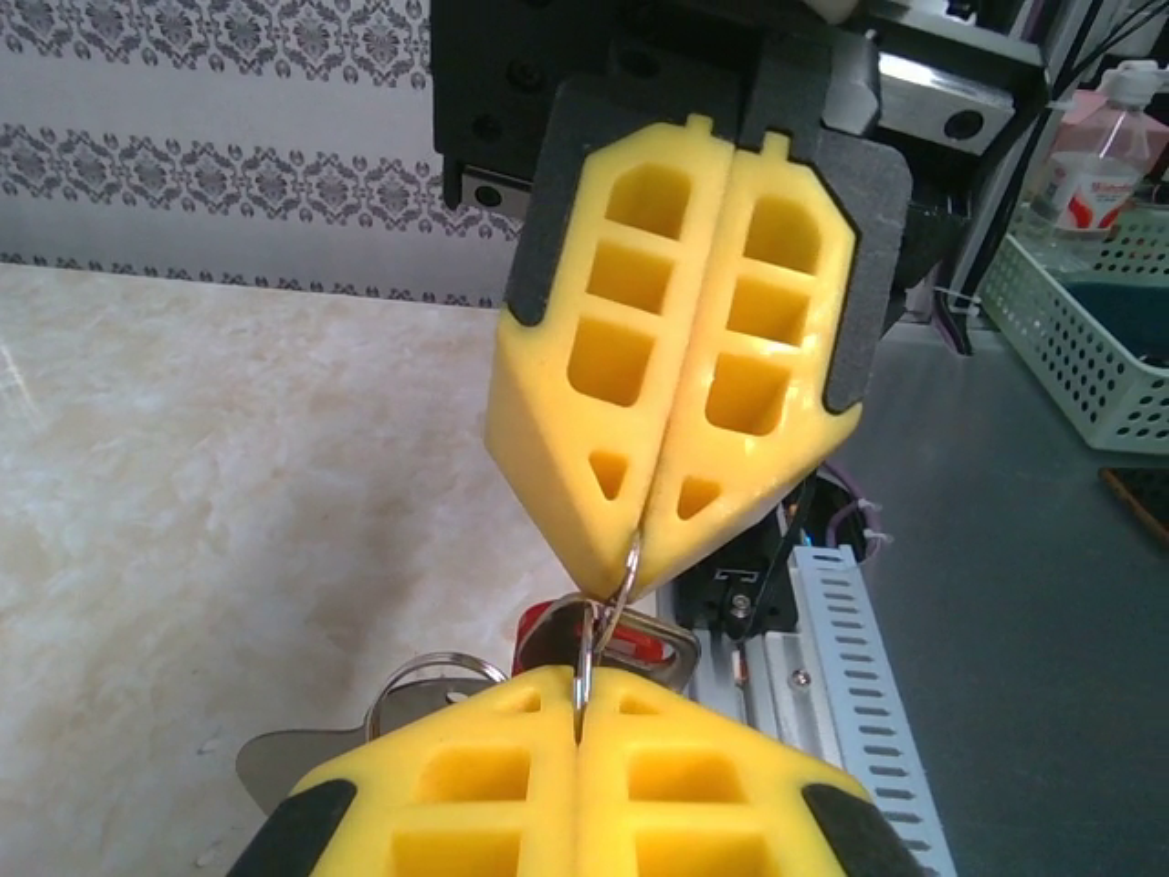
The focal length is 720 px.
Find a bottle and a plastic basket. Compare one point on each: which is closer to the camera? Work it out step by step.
Bottle: pixel (1089, 178), depth ≈ 60.9 cm
Plastic basket: pixel (1115, 397), depth ≈ 53.0 cm
Comparison: 53.0 < 60.9
Closer: plastic basket
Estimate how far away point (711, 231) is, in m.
0.097
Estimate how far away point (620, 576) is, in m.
0.092
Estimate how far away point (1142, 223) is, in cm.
73.9
